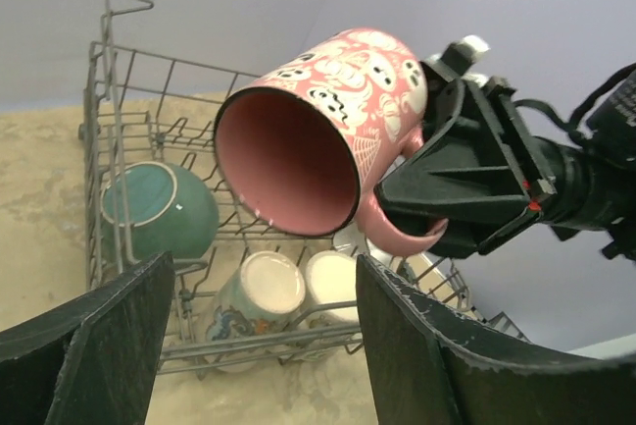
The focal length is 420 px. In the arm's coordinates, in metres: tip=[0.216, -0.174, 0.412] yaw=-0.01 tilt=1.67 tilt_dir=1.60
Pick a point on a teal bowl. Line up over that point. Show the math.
Teal bowl: at (158, 209)
Spot straight below the gripper: below the picture
Offset right in the picture ≈ -0.036 m
Offset up in the picture ≈ 0.243 m
Picture right, in the arm's axes = (cos(yaw), sin(yaw)) = (cos(-0.01), sin(-0.01)) = (1.000, -0.010)
Picture up, in the arm's axes = (-sin(yaw), cos(yaw)) = (0.010, 1.000)
Move = offset right × picture right + offset up × picture up = -0.036 × (1.000, -0.010) + 0.243 × (0.010, 1.000) = (-0.034, 0.243) m
New position = tip + move = (0.216, -0.174) + (-0.034, 0.243) = (0.182, 0.069) m
Length of the move = √((-0.034)² + 0.243²) = 0.245 m
Lined up to begin with (within 0.02 m)? 0.245 ≥ 0.02, so no
